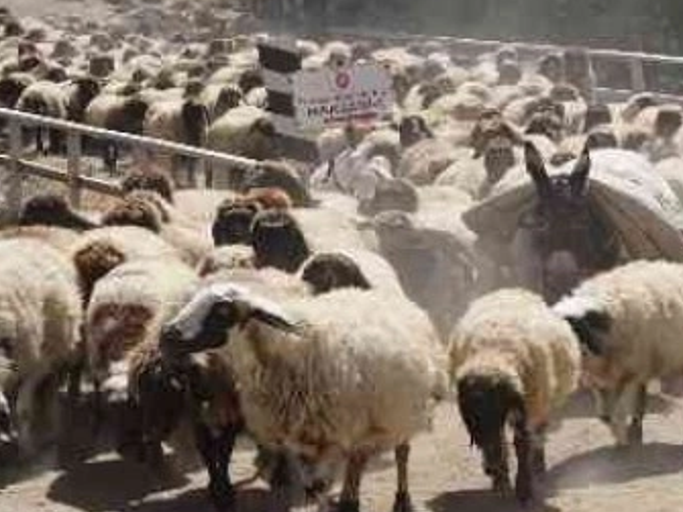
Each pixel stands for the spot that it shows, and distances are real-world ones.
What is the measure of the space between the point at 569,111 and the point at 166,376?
1103 cm

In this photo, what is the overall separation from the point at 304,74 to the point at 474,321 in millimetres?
6147

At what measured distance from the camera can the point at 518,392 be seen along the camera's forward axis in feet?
31.0

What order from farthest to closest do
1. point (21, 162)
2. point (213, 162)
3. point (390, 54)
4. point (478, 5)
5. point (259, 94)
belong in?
point (478, 5) > point (390, 54) > point (259, 94) > point (21, 162) > point (213, 162)

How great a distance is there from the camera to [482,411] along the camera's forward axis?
30.8 feet

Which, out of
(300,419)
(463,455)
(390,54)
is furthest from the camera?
(390,54)

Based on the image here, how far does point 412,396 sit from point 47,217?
15.6 ft

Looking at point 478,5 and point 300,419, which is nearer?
point 300,419

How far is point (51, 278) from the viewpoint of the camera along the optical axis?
11.3m

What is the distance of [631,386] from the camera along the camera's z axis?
1108 centimetres

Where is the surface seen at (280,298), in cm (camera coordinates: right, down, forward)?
(-28, 20, 966)

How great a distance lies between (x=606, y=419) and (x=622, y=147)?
20.4 ft

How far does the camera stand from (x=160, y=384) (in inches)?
390

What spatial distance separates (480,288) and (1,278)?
3.71 m

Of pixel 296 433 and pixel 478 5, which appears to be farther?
pixel 478 5

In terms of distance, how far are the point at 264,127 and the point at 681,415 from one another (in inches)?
362

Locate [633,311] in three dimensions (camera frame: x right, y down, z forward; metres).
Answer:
(1.54, 0.29, 10.86)

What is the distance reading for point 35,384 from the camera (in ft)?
37.0

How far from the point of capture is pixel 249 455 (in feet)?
37.1

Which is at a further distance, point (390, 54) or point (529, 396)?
point (390, 54)

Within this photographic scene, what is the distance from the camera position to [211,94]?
75.7 feet

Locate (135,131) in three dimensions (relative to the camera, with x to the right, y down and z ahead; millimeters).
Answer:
(-2292, -1387, 23307)

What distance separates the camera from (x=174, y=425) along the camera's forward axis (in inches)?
397
